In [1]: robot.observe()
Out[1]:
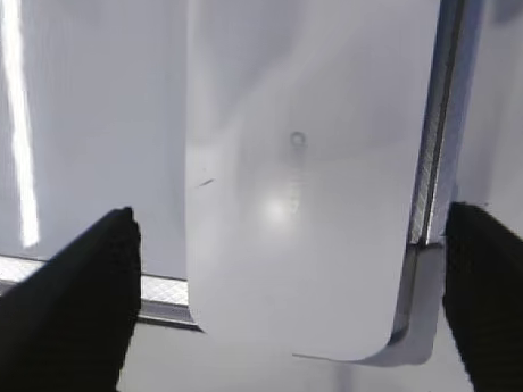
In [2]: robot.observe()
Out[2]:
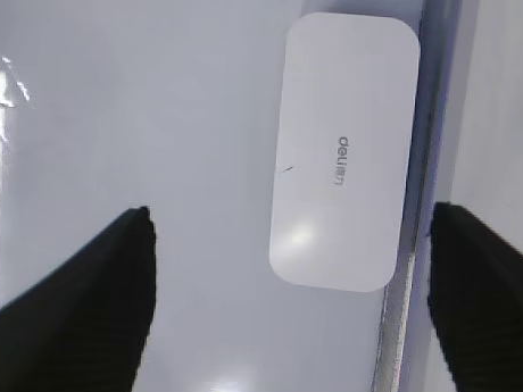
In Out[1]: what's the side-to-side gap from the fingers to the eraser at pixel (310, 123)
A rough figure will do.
right 6 millimetres
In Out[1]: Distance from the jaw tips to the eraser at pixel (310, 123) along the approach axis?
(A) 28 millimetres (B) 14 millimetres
A
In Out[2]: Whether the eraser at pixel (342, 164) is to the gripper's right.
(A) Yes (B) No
A
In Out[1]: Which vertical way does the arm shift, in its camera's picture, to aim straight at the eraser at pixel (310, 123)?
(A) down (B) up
B
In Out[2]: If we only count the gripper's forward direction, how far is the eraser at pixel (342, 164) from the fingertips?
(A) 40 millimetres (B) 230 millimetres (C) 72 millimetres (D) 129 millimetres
D
